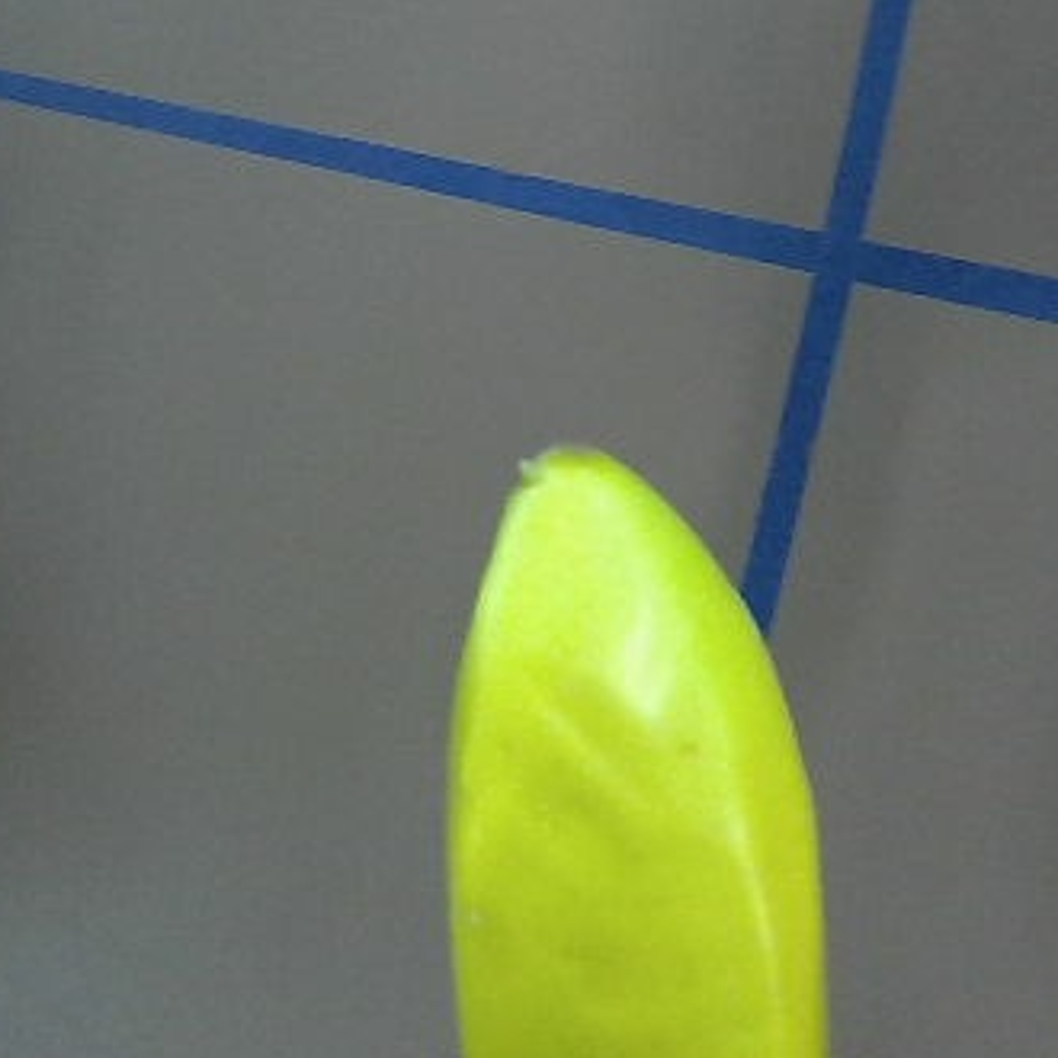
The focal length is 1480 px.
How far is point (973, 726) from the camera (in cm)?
33.2
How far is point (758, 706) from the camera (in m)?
0.15
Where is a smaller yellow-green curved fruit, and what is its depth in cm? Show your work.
Position in the image: (633, 815)
Edge pixels: (454, 794), (806, 781)
Apparent size = sqrt((806 - 454)**2 + (794 - 781)**2) = 352 px
Physical size ~ 3.6 cm
Distance = focal length * physical size / apparent size = 1480 * 3.6 / 352 = 15.1 cm
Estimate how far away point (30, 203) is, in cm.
50.4
